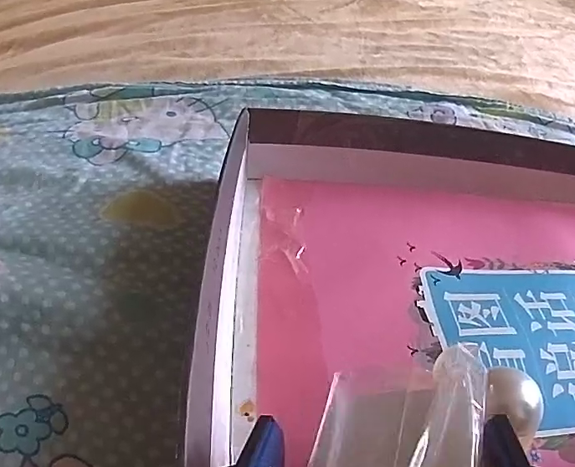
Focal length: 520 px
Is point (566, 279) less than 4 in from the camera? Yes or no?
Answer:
No
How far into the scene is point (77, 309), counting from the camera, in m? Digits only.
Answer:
0.180
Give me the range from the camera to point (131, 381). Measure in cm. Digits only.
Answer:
16.4
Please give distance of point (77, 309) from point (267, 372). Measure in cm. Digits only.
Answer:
7.5
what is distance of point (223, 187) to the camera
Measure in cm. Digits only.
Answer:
18.9
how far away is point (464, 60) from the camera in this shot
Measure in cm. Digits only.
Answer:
43.3
